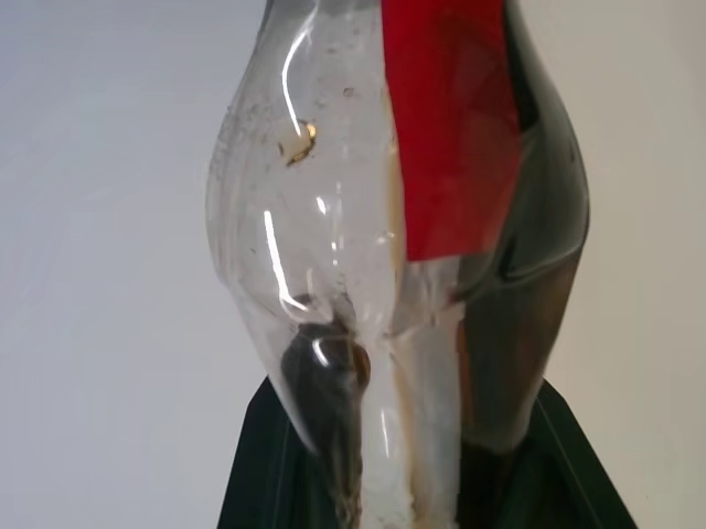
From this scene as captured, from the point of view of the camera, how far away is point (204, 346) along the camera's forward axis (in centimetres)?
20.3

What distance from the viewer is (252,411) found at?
73 mm

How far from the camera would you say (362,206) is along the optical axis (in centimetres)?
15.6

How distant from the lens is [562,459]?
7.3 cm
